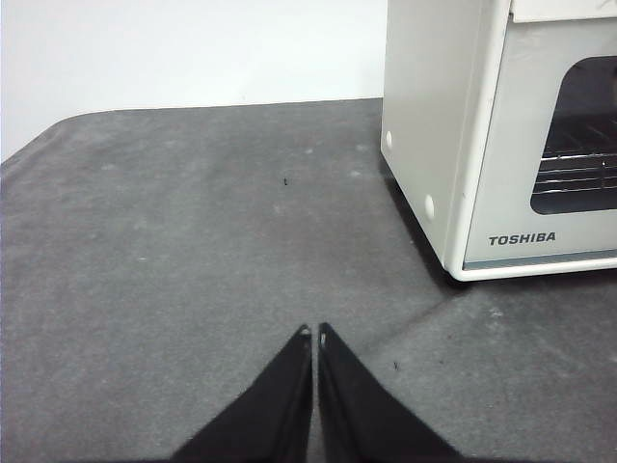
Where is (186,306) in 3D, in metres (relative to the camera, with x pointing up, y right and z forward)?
(-0.052, -0.091, 0.308)

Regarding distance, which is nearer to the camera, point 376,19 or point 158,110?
point 376,19

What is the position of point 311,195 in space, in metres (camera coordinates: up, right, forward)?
(0.037, -0.004, 0.440)

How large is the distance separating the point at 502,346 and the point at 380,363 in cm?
7.6

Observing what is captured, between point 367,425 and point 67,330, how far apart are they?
28.2 centimetres

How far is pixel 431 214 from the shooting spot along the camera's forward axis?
0.979ft

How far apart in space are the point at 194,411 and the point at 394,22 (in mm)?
318

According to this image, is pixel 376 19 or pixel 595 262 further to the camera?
pixel 376 19

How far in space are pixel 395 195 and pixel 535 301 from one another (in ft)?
0.565

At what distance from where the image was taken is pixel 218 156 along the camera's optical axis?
53.1 centimetres

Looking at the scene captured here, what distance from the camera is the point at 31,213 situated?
428mm

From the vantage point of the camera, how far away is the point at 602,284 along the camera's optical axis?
0.312 m

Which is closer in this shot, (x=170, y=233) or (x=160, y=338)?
(x=160, y=338)

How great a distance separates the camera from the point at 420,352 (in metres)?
0.266

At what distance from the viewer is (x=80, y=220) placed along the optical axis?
41.4 cm

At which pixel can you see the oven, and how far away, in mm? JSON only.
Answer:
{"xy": [434, 126], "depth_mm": 278}

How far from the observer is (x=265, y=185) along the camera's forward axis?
46.2 cm

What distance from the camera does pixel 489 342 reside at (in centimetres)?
27.1
